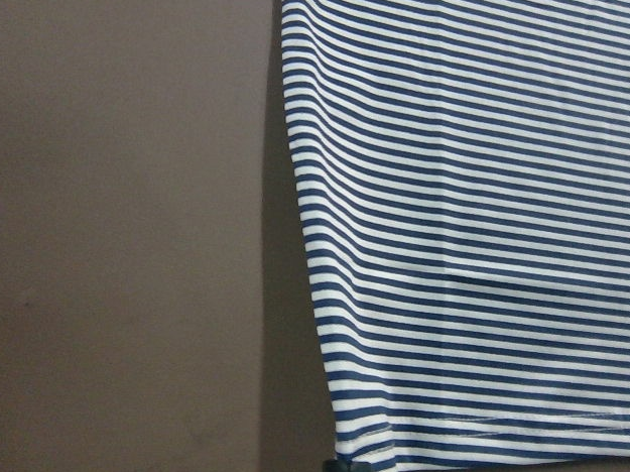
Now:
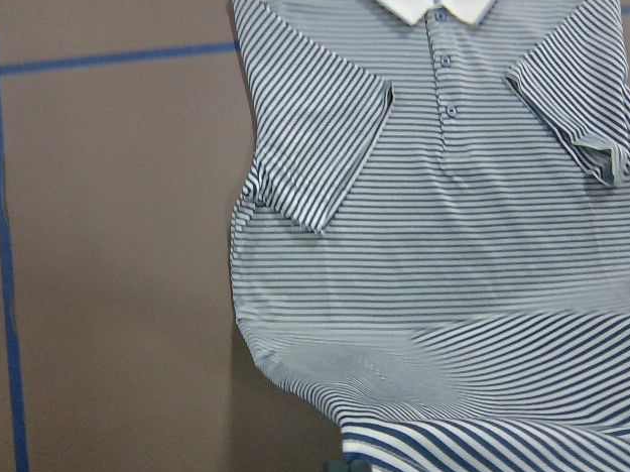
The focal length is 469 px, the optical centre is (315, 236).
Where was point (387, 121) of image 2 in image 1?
out of view
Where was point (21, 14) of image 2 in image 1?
out of view
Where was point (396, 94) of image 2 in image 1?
out of view
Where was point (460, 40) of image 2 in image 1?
out of view
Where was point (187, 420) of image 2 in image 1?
[194, 267]
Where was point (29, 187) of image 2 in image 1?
out of view
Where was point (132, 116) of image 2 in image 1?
out of view
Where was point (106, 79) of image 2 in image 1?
out of view
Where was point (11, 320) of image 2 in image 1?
out of view
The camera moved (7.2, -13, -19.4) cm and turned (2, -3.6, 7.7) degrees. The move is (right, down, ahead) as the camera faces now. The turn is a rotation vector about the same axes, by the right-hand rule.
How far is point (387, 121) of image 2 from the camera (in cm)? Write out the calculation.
In image 1: out of view, so can't triangulate
Depth ≈ 45.8 cm
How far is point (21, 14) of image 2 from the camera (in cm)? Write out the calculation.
In image 1: out of view, so can't triangulate
Depth ≈ 44.8 cm
